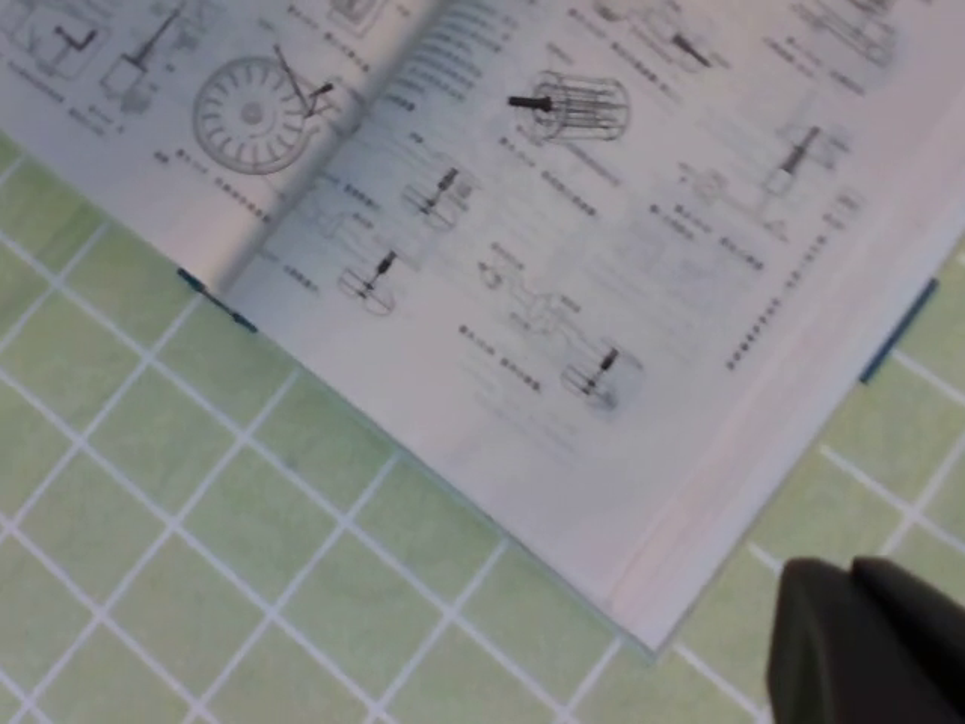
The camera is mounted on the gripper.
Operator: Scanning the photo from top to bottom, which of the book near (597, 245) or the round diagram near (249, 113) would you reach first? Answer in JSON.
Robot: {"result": "the round diagram"}
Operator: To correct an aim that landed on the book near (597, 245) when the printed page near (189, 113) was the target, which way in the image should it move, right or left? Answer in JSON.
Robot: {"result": "left"}
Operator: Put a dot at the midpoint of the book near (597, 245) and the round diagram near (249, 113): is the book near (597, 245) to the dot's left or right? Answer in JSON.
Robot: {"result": "right"}
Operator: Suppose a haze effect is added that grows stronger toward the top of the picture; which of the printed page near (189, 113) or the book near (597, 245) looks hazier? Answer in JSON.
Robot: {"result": "the printed page"}
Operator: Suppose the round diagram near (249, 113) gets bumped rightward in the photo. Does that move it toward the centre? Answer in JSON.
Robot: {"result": "yes"}
